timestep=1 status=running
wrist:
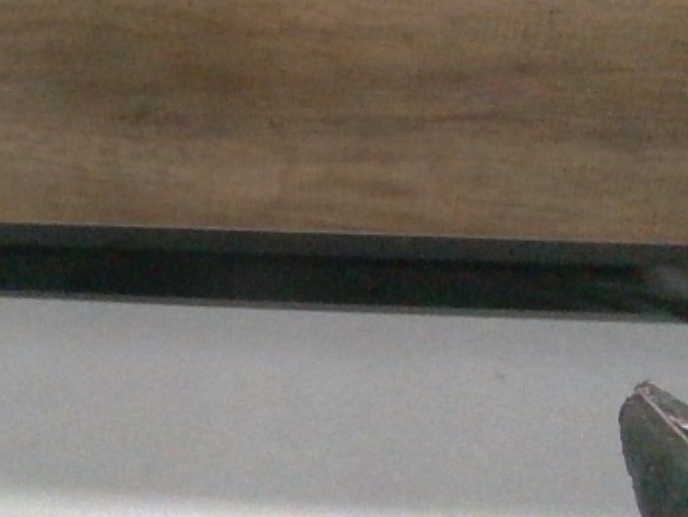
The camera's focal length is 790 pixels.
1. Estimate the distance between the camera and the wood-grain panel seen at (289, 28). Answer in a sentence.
In this image, the depth of the wood-grain panel seen at (289, 28) is roughly 30.9 inches.
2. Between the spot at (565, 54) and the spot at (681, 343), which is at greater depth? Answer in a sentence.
Measured from the camera, the farther of the spot at (565, 54) and the spot at (681, 343) is the spot at (681, 343).
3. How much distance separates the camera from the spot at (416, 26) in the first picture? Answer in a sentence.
Along the camera's viewing axis, the spot at (416, 26) in the first picture is 31.2 inches out.
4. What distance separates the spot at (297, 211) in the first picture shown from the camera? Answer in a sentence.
Judging by eye, the spot at (297, 211) in the first picture shown is 35.6 inches from the camera.
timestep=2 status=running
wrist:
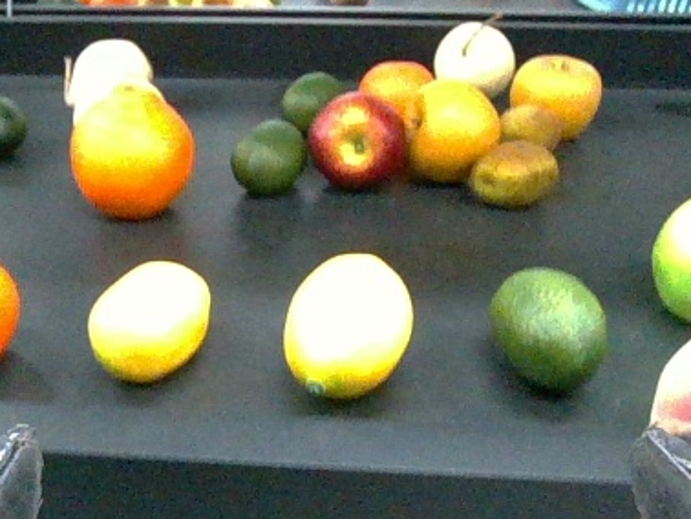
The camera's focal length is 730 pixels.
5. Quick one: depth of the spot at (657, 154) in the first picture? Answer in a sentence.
The spot at (657, 154) in the first picture has a depth from the camera of 34.8 inches.
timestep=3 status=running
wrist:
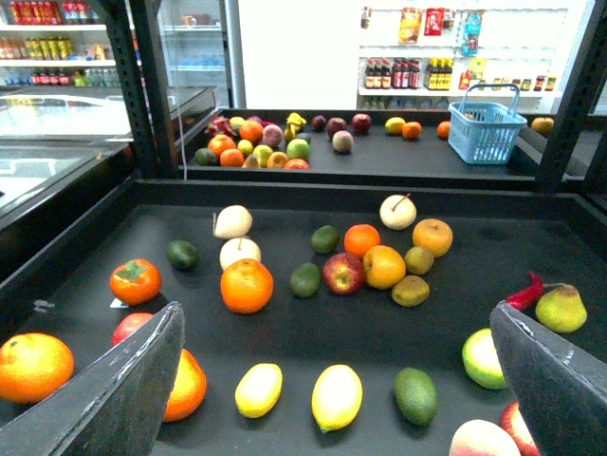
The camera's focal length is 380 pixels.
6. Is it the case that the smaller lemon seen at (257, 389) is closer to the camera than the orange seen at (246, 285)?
Yes.
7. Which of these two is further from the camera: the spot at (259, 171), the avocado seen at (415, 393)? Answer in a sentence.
Between the spot at (259, 171) and the avocado seen at (415, 393), the object deeper in the scene is the spot at (259, 171).
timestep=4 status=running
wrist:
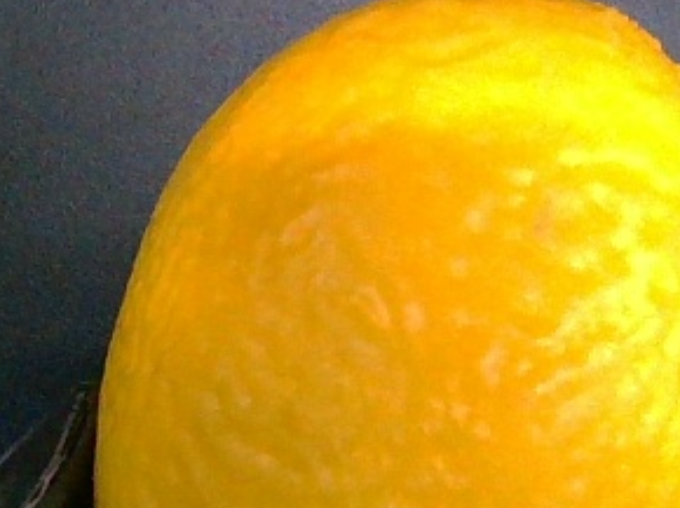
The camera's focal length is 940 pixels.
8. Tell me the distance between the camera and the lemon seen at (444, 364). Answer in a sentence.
The depth of the lemon seen at (444, 364) is 2.5 inches.
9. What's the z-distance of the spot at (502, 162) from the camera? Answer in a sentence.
Judging by eye, the spot at (502, 162) is 2.6 inches from the camera.
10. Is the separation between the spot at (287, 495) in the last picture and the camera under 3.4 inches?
Yes.
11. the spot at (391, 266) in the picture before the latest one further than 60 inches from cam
No.
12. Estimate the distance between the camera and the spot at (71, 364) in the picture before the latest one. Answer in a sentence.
The range from the camera to the spot at (71, 364) in the picture before the latest one is 21.8 inches.
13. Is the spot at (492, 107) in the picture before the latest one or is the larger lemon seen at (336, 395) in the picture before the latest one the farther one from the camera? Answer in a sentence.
In terms of distance to the camera, between the spot at (492, 107) in the picture before the latest one and the larger lemon seen at (336, 395) in the picture before the latest one the larger belongs to the spot at (492, 107) in the picture before the latest one.
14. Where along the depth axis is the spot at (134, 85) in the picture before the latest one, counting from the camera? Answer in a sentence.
The depth of the spot at (134, 85) in the picture before the latest one is 36.6 inches.
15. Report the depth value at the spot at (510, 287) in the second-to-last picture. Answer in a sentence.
The camera is separated from the spot at (510, 287) in the second-to-last picture by 29.7 inches.
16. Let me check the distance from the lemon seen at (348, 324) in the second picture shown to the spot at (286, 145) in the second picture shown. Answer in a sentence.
The direct distance between the lemon seen at (348, 324) in the second picture shown and the spot at (286, 145) in the second picture shown works out to 11.5 inches.
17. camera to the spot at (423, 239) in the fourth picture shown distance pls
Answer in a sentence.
The spot at (423, 239) in the fourth picture shown is at a depth of 2.6 inches.
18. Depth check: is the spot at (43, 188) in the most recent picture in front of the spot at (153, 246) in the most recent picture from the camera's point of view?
No.
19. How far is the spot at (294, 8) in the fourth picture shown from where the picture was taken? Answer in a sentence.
The camera is separated from the spot at (294, 8) in the fourth picture shown by 5.2 inches.
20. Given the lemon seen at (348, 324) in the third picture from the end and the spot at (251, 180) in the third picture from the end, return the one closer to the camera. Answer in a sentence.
Comparing the lemon seen at (348, 324) in the third picture from the end and the spot at (251, 180) in the third picture from the end, the smaller distance from the camera belongs to the lemon seen at (348, 324) in the third picture from the end.
